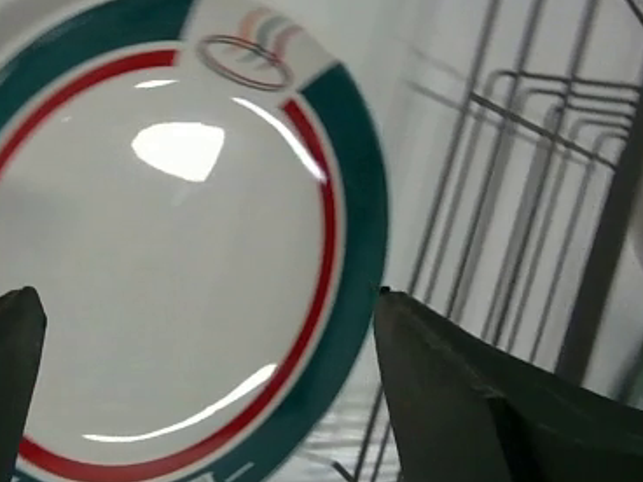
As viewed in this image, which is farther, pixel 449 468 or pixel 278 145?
pixel 278 145

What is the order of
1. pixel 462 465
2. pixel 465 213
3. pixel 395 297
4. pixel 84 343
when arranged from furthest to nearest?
pixel 465 213
pixel 84 343
pixel 395 297
pixel 462 465

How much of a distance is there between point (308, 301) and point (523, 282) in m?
0.179

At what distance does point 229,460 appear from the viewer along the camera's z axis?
0.280 m

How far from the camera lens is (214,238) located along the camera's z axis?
0.855ft

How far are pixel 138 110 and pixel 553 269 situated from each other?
0.309 m

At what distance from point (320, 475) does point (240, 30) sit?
222 mm

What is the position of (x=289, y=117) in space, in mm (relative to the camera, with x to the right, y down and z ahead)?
(-13, -48, 267)

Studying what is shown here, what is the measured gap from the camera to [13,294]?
13.2 centimetres

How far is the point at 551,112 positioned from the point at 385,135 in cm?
13.7

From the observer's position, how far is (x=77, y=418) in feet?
0.778

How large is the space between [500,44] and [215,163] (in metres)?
0.183

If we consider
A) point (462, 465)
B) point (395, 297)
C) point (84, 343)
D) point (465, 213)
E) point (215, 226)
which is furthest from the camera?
point (465, 213)

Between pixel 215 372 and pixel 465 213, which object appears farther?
pixel 465 213

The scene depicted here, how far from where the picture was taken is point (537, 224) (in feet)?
1.389

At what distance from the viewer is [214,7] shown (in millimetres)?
220

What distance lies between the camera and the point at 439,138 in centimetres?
34.4

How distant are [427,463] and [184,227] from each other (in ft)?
0.517

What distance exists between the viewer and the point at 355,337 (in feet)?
1.018

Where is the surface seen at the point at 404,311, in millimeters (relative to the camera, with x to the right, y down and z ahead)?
(15, 13, 130)

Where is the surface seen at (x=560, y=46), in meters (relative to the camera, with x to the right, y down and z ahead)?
(0.133, -0.110, 0.399)

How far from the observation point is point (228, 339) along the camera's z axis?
0.276 meters

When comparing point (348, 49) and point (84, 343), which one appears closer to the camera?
point (84, 343)
